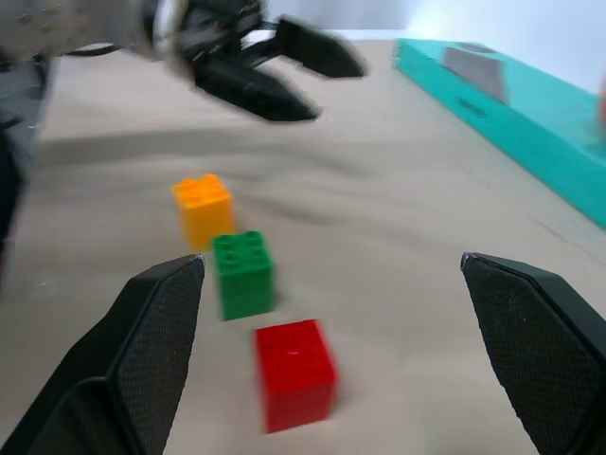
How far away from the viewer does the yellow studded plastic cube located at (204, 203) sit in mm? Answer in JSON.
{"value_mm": 228}
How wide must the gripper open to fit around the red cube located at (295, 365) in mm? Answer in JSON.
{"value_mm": 30}
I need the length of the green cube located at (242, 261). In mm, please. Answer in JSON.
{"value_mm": 45}
